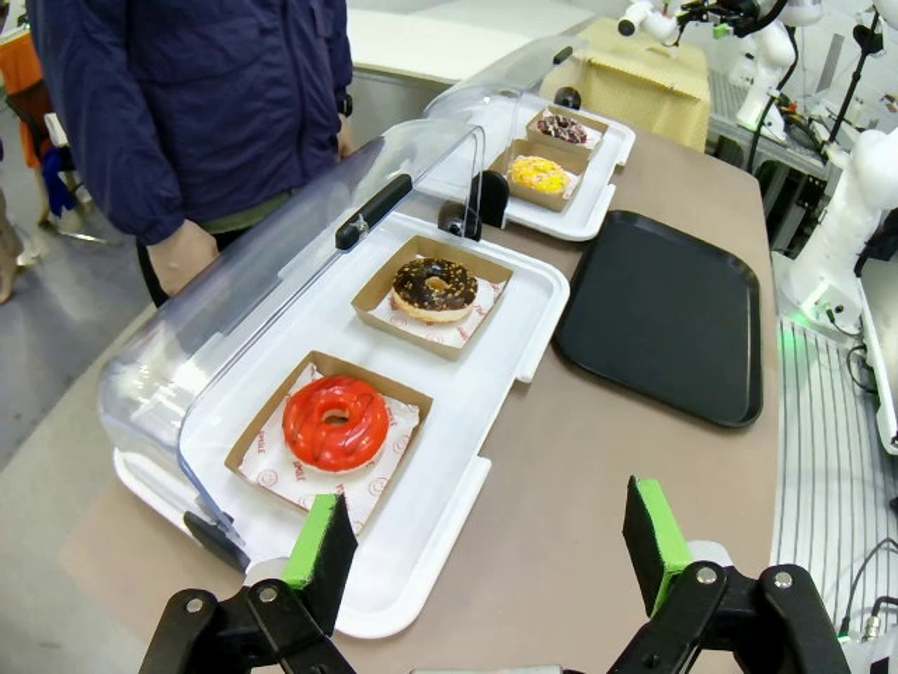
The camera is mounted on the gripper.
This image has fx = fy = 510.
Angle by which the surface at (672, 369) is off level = 0°
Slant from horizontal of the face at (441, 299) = 3°
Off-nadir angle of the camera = 42°
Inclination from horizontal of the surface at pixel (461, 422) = 0°
